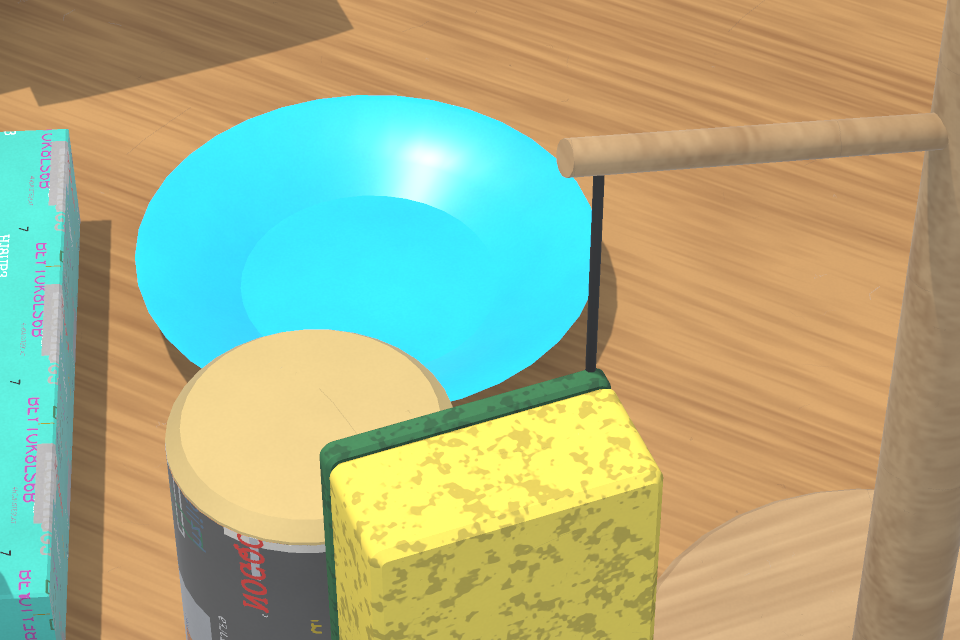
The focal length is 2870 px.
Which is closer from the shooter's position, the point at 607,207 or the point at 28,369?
the point at 28,369

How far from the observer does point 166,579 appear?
2.730 feet

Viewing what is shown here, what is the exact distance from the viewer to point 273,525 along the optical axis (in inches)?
27.68

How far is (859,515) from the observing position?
832 mm

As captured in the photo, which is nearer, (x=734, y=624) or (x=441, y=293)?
(x=734, y=624)

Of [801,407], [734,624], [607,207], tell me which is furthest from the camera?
[607,207]

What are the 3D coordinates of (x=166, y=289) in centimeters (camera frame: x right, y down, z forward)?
(-9.8, -0.9, 89.3)

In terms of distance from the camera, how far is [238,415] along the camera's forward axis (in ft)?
2.386

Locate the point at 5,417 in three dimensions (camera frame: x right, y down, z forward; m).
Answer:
(-0.136, 0.028, 0.822)

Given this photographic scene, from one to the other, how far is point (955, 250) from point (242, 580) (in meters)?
0.196

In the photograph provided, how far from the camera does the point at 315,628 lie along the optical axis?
2.381 ft

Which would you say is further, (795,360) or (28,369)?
(795,360)

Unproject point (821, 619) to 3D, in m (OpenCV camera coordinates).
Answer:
(0.096, 0.084, 0.804)

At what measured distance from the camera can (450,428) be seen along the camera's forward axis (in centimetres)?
64.1

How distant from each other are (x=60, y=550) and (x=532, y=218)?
0.200 meters

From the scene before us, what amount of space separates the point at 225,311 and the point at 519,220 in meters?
0.100

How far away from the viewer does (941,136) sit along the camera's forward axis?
638 millimetres

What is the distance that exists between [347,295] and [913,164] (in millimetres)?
199

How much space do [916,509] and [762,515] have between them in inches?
4.47

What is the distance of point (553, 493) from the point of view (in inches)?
24.66

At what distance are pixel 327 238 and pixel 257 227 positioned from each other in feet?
0.076

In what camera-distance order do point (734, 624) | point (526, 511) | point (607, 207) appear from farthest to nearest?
1. point (607, 207)
2. point (734, 624)
3. point (526, 511)

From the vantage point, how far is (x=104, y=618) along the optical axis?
0.822 m
